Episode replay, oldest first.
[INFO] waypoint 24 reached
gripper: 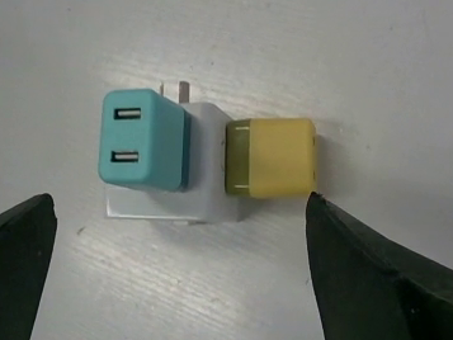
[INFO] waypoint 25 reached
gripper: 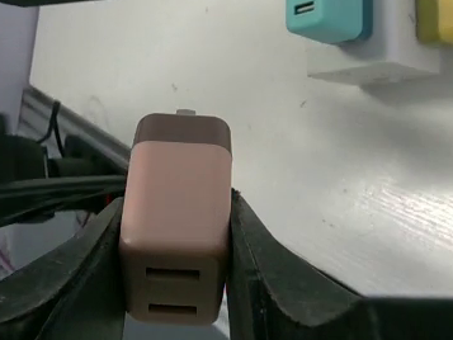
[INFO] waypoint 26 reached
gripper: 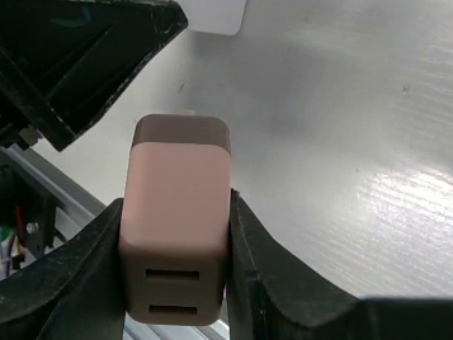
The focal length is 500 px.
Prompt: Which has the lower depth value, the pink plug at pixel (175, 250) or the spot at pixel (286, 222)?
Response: The pink plug at pixel (175, 250) is the nearer one.

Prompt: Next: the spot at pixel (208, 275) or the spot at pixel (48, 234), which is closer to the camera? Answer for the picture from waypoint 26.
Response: The spot at pixel (208, 275) is in front.

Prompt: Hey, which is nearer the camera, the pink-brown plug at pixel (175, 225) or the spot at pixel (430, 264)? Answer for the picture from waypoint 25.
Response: That's the pink-brown plug at pixel (175, 225).

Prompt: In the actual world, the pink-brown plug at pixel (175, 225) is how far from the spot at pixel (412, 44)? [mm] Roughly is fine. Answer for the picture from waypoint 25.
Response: ~212 mm

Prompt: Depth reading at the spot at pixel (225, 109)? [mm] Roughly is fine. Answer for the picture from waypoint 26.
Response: It's 279 mm away.

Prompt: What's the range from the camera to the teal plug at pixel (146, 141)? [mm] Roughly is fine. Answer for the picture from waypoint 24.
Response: 201 mm or so.

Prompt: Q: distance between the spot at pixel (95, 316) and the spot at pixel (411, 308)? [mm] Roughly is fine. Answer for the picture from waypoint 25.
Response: They're about 86 mm apart.

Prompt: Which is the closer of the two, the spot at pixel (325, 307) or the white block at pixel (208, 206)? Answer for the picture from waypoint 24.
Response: That would be the spot at pixel (325, 307).

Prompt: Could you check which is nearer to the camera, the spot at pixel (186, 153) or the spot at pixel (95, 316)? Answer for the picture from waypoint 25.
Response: The spot at pixel (95, 316), by the look of it.

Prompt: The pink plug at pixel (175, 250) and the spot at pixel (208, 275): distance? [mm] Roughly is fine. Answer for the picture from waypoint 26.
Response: They're about 11 mm apart.

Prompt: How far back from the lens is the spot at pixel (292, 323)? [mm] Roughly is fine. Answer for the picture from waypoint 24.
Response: Depth: 279 mm.

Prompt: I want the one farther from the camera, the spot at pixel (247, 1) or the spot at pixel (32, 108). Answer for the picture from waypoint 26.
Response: I'd go with the spot at pixel (247, 1).

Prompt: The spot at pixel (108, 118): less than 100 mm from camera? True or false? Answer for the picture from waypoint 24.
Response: false

